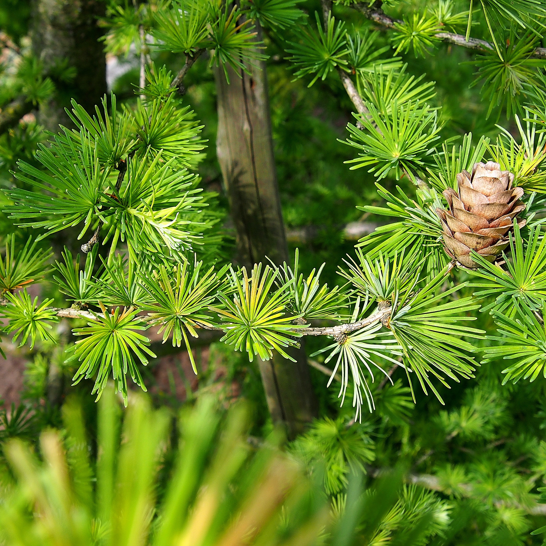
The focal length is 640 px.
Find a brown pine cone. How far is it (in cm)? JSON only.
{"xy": [480, 214], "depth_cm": 19.3}
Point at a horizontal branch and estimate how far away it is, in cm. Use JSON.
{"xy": [356, 325], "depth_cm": 19.4}
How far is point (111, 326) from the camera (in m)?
0.195
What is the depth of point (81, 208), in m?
0.193
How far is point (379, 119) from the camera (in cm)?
22.7
